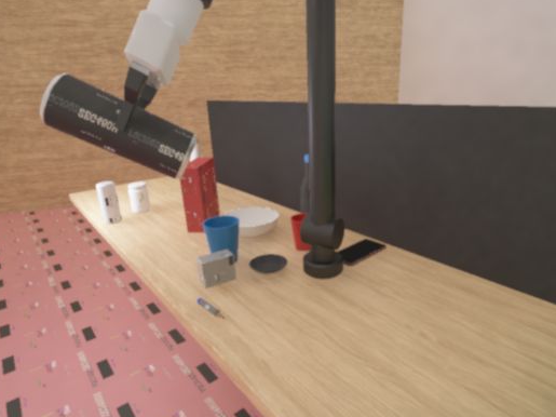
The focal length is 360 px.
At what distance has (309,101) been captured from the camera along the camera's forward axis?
726mm

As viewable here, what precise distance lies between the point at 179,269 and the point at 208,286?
0.426 feet

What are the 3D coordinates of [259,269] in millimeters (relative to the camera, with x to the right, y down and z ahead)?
(-43, 145, 867)

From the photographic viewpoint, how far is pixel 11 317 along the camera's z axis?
2058 mm

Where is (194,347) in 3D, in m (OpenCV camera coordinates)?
(-0.387, 0.648, 1.712)

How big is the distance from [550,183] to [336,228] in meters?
0.472

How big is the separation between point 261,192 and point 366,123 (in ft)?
2.310

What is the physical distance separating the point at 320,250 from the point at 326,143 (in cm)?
23.7

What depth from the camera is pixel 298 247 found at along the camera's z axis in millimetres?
959

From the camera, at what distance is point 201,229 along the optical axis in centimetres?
112.1

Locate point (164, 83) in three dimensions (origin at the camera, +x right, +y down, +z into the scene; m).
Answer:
(-0.122, -0.135, 0.407)

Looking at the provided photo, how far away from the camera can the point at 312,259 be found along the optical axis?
83.1 cm

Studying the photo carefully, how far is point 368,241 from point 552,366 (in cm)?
50.6

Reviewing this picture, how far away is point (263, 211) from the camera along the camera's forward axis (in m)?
1.166

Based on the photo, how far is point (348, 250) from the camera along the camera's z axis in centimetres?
93.1

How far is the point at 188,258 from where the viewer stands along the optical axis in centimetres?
95.6

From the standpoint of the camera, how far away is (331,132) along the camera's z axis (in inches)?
28.92

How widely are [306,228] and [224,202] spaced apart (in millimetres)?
665
